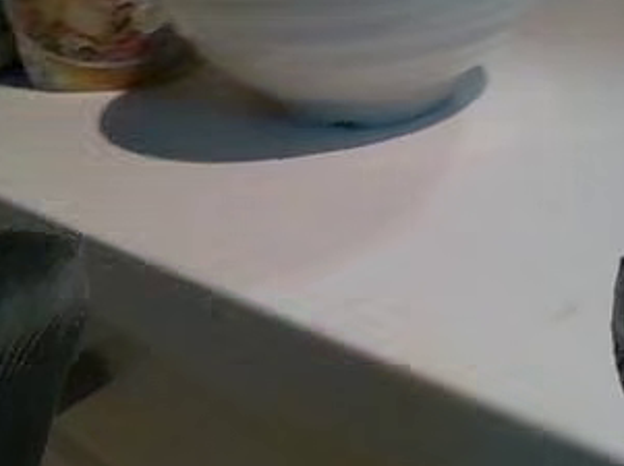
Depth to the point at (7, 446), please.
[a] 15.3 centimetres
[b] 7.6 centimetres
b

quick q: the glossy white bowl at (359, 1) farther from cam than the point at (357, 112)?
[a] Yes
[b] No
b

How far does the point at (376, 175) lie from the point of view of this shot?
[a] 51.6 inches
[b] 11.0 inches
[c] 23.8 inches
b

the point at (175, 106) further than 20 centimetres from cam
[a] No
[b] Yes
b

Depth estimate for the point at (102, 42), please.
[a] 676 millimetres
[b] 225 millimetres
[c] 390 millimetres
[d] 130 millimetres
c

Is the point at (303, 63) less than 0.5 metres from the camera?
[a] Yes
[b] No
a

